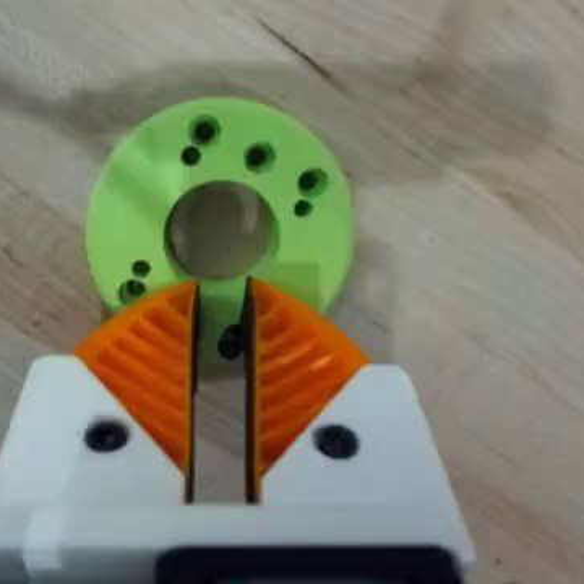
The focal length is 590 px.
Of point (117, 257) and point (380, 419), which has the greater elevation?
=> point (380, 419)
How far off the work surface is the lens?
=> about 8.5 in
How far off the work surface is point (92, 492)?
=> about 5.5 in
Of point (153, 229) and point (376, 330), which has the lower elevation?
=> point (376, 330)
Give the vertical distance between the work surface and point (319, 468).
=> about 5.4 in
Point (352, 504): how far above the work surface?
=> about 5.7 in
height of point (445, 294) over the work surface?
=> about 0.0 in
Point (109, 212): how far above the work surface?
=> about 1.3 in
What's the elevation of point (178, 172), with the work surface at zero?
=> about 1.3 in
